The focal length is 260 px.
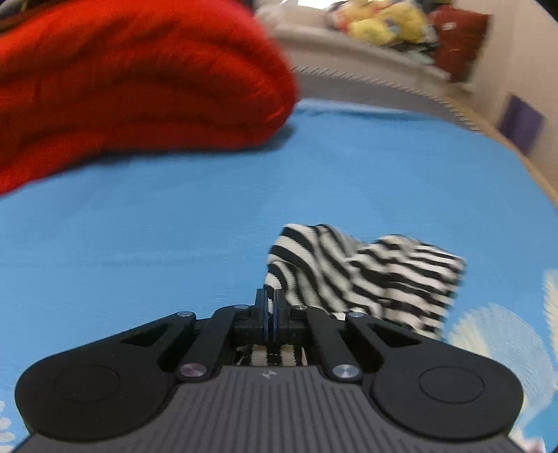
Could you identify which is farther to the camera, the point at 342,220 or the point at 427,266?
the point at 342,220

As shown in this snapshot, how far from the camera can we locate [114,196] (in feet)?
0.934

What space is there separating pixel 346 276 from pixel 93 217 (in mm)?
283

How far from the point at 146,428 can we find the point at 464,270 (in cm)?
34.3

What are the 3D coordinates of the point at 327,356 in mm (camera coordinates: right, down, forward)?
(16, 35, 66)

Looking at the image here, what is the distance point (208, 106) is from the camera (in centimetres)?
28.7

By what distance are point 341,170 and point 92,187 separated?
0.352m

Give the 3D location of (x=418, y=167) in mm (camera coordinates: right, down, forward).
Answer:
(255, -113, 392)

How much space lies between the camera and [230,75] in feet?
0.828

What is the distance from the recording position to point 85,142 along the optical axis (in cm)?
27.7

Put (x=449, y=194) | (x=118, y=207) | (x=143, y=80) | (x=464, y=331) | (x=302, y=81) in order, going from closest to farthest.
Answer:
(x=464, y=331), (x=143, y=80), (x=118, y=207), (x=449, y=194), (x=302, y=81)

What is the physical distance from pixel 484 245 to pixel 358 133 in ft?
0.977

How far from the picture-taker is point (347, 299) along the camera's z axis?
0.180 metres

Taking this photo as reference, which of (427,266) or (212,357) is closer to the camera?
(212,357)

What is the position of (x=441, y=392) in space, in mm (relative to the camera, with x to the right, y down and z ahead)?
(41, 39, 44)

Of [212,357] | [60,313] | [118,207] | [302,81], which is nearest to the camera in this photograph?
[212,357]

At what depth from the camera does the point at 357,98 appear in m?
0.577

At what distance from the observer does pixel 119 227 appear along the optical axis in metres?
0.254

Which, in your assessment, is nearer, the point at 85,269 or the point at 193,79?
the point at 85,269

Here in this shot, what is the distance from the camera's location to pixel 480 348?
0.620 ft

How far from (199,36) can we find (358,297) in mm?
294

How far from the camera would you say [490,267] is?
0.856 ft

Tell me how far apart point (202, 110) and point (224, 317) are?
0.277m
